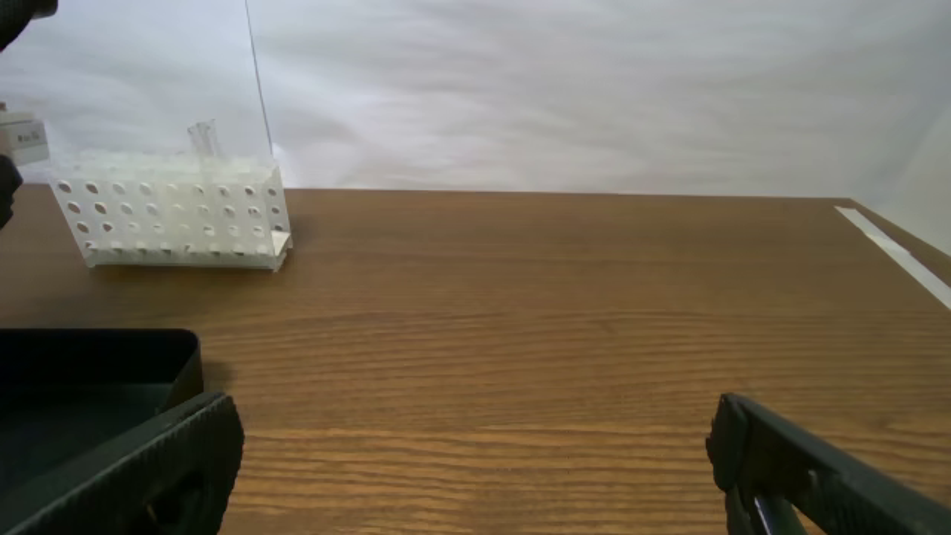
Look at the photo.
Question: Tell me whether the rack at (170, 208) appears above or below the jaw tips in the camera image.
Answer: above

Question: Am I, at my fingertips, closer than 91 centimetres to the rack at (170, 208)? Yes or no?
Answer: yes

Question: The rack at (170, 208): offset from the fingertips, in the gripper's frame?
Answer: left 27.4 centimetres; down 7.9 centimetres; forward 32.4 centimetres

